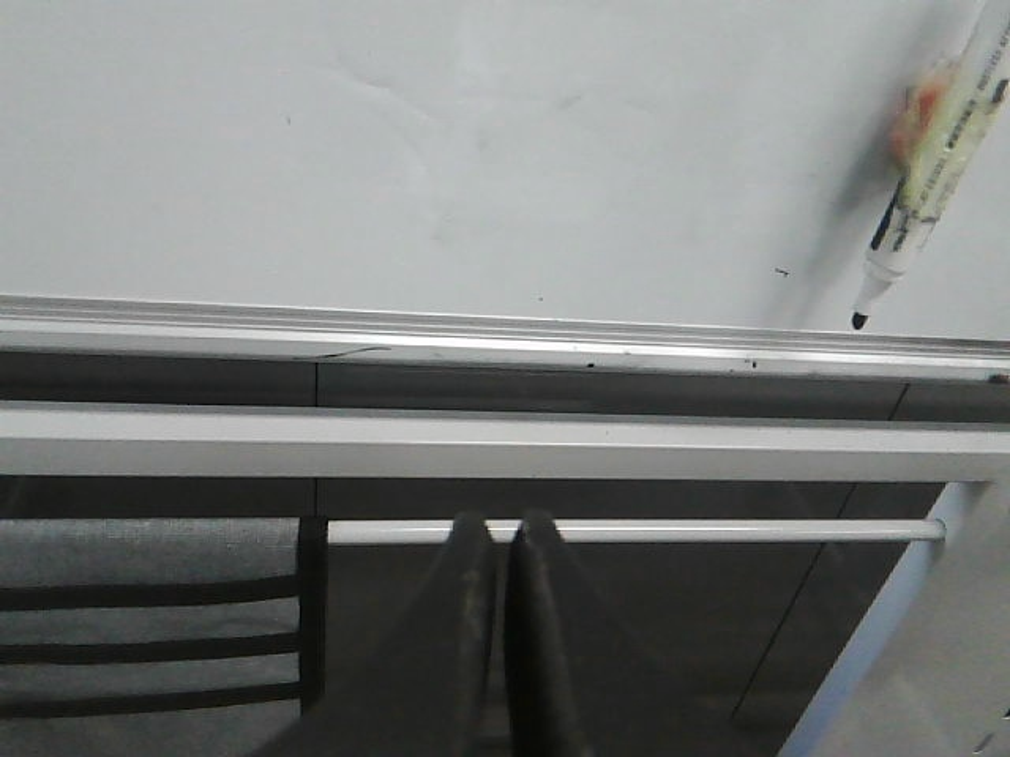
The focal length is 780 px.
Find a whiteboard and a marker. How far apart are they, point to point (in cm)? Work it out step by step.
Whiteboard: pixel (643, 161), depth ≈ 24.6 cm
Marker: pixel (952, 109), depth ≈ 22.9 cm
Offset across the image ≈ 8.7 cm
Depth offset = 24.6 - 22.9 = 1.7 cm
Total distance = sqrt(offset across the image^2 + depth offset^2) = sqrt(8.7^2 + 1.7^2) = 8.9 cm
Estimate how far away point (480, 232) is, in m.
0.253
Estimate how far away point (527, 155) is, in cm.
24.0
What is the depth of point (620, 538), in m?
0.355
